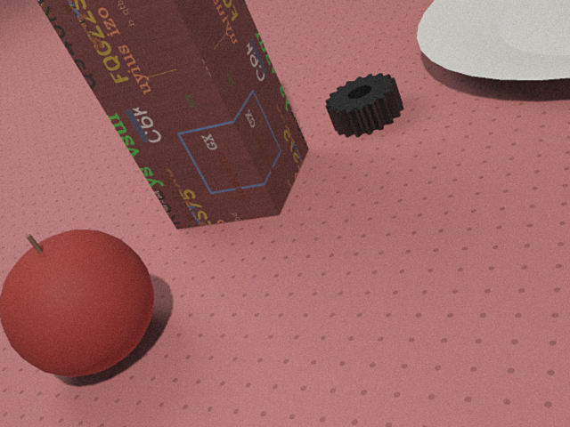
- In terms of depth, which comes first from the camera: the surface at (100,127) or the gear near (364,105)? Tell me briefly.
- I'd say the gear near (364,105).
- In terms of depth, which comes first from the camera: the surface at (500,242) or the surface at (334,184)? Tell me briefly.
- I'd say the surface at (500,242).
- In terms of depth, which comes first from the camera: the surface at (492,33) or the surface at (164,162)? Tell me briefly.
- I'd say the surface at (164,162).
- In terms of depth, which comes first from the camera: the surface at (0,165) or the surface at (440,99)? Tell me briefly.
- I'd say the surface at (440,99).
- The surface at (0,165) and the gear near (364,105): distance? Give it in cm. Tell me briefly.
- Best guess: 41.8cm.
